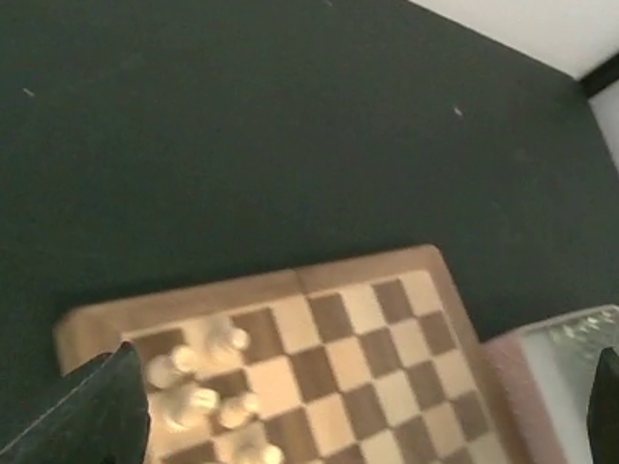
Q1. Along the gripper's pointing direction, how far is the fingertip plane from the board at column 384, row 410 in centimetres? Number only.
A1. 22.8

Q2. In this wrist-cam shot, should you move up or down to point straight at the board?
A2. down

